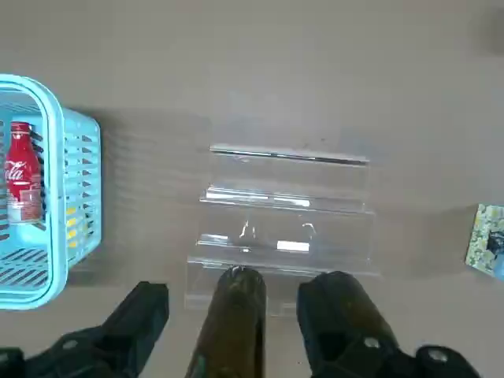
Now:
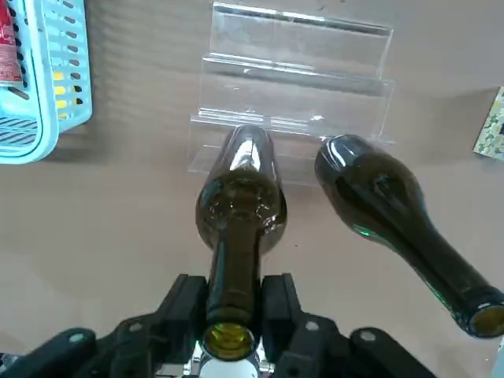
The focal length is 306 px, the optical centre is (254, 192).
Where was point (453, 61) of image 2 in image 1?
[431, 184]
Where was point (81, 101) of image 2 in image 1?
[92, 233]
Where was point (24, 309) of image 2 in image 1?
out of view
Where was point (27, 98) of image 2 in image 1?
[44, 229]
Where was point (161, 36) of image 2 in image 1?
[165, 174]
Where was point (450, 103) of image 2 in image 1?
[435, 220]
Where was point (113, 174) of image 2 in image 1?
[117, 295]
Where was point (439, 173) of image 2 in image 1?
[435, 285]
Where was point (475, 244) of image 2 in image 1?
[488, 358]
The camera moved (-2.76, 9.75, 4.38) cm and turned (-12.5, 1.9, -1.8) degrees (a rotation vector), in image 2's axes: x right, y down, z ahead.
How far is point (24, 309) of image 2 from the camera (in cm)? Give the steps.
In image 1: out of view, so can't triangulate
Depth ~ 70.4 cm
